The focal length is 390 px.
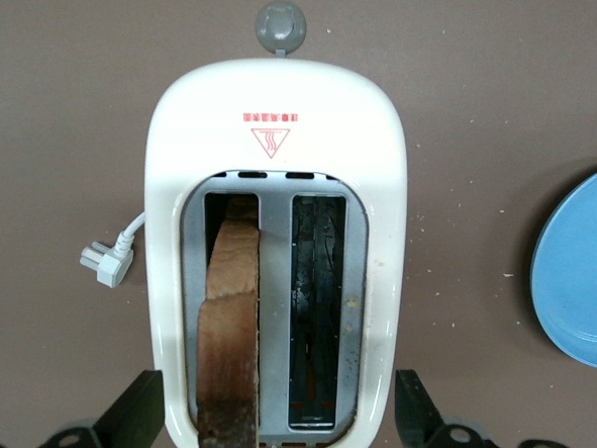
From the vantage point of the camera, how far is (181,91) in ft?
0.57

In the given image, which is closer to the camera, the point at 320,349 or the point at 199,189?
the point at 199,189

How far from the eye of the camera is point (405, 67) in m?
0.32

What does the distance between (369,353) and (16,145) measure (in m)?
0.33

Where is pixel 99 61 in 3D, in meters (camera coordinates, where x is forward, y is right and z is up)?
(0.318, -0.161, 0.131)

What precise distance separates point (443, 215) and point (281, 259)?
208 mm

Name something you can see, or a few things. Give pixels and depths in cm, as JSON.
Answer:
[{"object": "white toaster", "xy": [276, 142], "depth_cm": 17.4}]

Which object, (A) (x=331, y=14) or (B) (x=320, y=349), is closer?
(B) (x=320, y=349)

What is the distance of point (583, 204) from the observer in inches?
13.24

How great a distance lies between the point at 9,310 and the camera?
14.26 inches

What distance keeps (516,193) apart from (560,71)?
0.10 metres

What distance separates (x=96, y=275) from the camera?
1.084 ft

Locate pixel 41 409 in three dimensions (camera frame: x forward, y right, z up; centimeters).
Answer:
(38.3, -25.2, -18.2)

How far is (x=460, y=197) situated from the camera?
0.34 metres

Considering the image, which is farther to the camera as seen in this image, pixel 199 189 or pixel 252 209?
pixel 252 209

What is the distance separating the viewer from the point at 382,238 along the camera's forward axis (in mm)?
184

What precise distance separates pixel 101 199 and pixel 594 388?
50.3 centimetres

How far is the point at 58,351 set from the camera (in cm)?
37.1
